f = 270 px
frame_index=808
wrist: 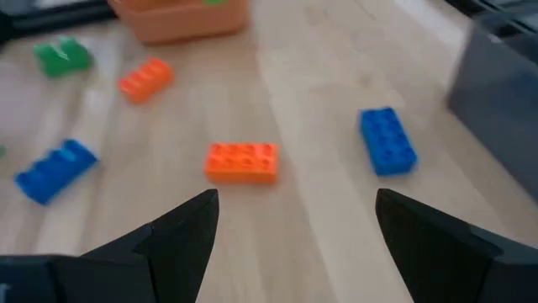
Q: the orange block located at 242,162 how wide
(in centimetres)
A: 3.6 cm.
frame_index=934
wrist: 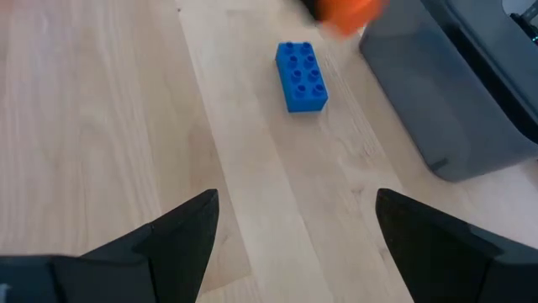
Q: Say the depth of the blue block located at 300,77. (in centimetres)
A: 23.0 cm.
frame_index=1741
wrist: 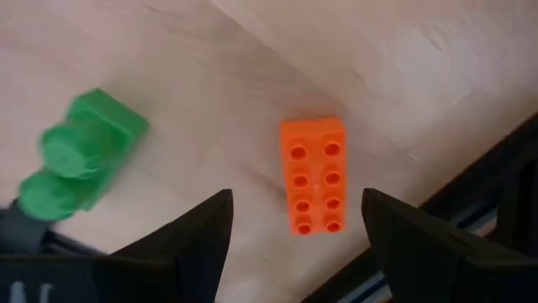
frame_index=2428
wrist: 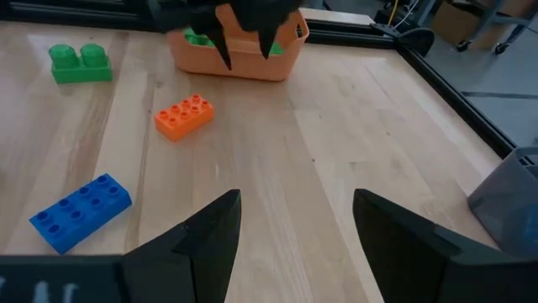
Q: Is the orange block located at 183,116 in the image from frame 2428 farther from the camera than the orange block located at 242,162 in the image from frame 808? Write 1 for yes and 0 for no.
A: 1
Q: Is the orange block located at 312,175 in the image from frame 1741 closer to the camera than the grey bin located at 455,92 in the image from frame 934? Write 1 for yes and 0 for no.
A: 1
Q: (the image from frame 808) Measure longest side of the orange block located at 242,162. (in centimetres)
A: 6.6 cm.
